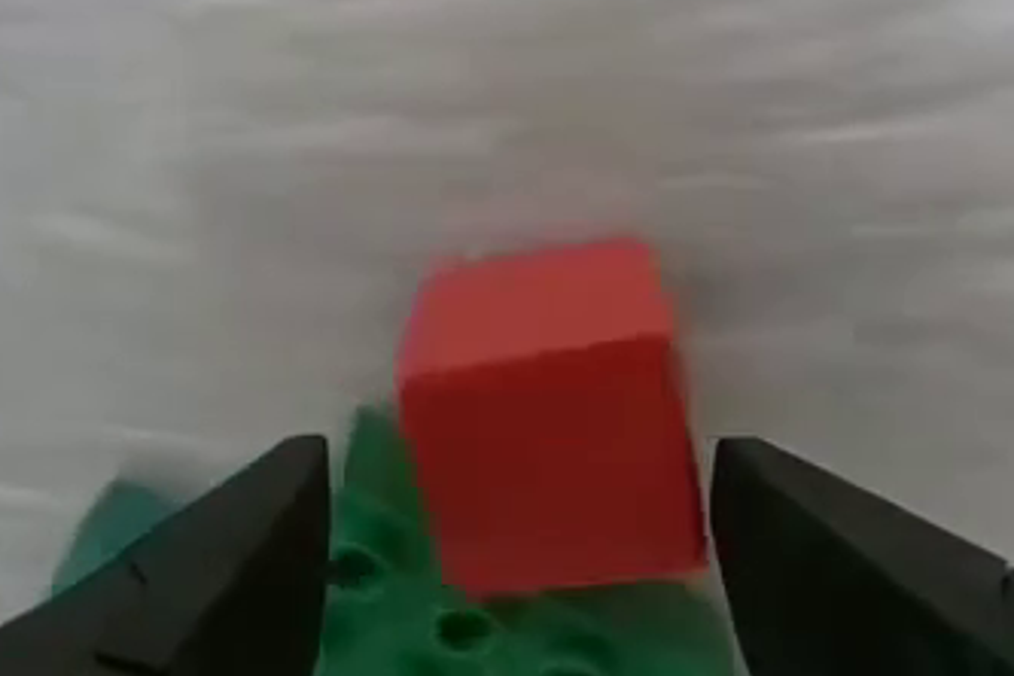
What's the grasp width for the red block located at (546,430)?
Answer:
2.9 centimetres
